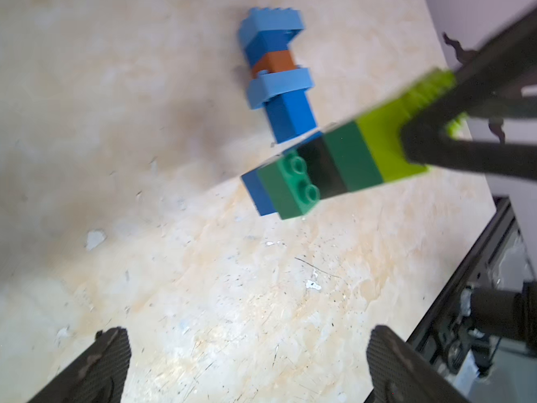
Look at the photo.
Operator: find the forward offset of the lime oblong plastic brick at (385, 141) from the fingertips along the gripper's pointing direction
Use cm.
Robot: 4.7 cm
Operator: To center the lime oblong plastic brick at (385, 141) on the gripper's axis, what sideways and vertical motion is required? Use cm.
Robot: right: 5.8 cm, up: 5.4 cm
